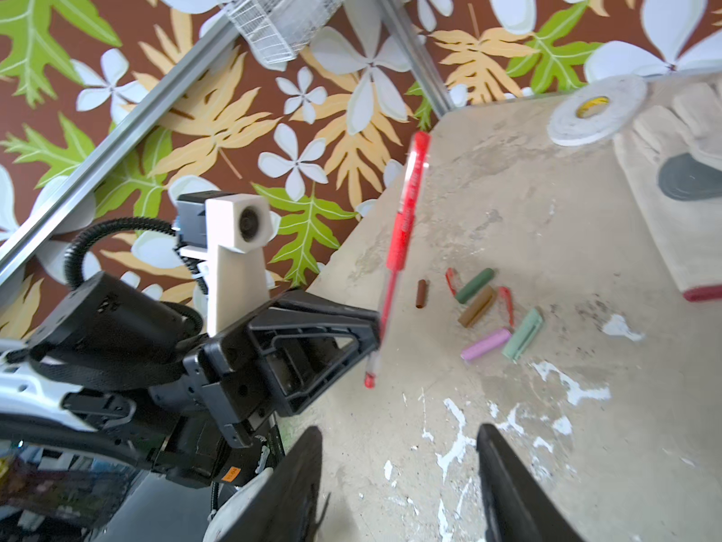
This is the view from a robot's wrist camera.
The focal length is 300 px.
Do you know how far the fingertips are from the red pen seen at (416, 164)?
A: 10.6cm B: 7.5cm
-> A
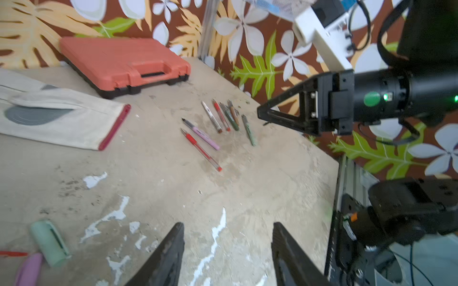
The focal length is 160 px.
Do you know how far the fingertips are from the pale green pen seen at (244, 117)?
A: 43.9cm B: 71.2cm C: 27.1cm D: 16.7cm
-> A
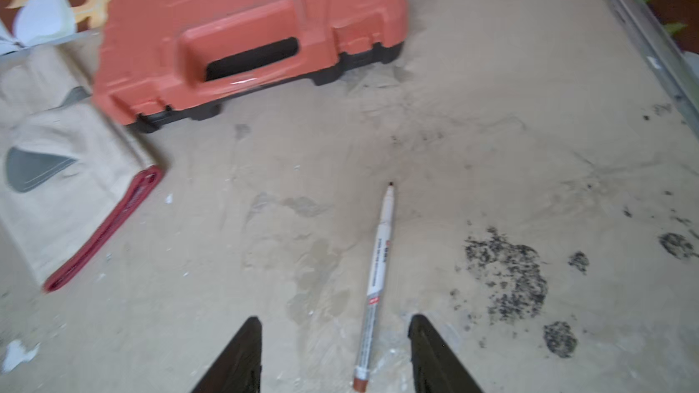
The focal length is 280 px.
Do you know how far the fingertips are from the white marker seen at (384, 227)?
A: 12.0cm B: 6.1cm C: 3.1cm
-> A
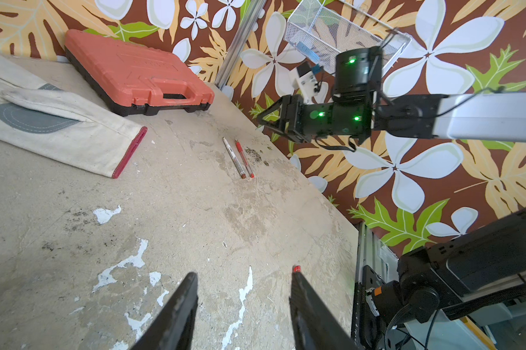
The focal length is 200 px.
Do you know how far the fingertips are from the red pen seen at (240, 150)?
A: 44.1cm B: 140.9cm C: 251.8cm D: 78.8cm
-> A
